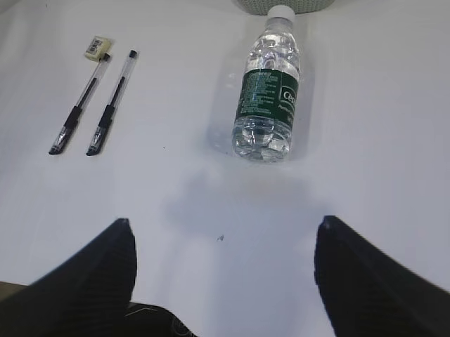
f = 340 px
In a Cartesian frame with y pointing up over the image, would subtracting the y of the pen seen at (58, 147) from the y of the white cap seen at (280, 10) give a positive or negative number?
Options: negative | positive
positive

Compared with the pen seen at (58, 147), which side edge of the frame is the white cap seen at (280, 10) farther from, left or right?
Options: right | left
left

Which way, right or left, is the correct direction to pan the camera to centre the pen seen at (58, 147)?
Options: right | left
left

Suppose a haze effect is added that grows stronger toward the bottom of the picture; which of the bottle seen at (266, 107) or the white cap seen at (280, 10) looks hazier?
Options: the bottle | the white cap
the bottle

